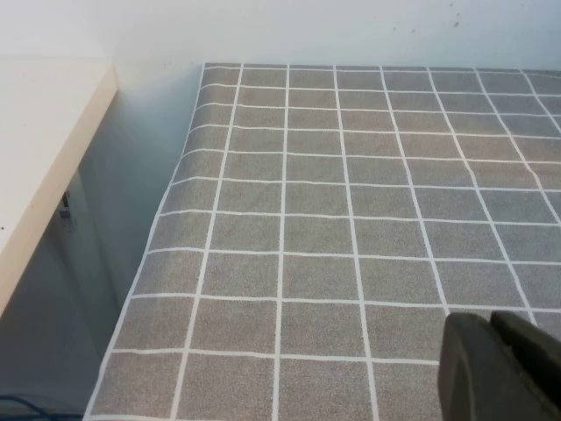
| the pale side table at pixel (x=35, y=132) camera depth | 47.0 cm |
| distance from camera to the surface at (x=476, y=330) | 10.0 cm |
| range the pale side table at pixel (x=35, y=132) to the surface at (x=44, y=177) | 7.3 cm |
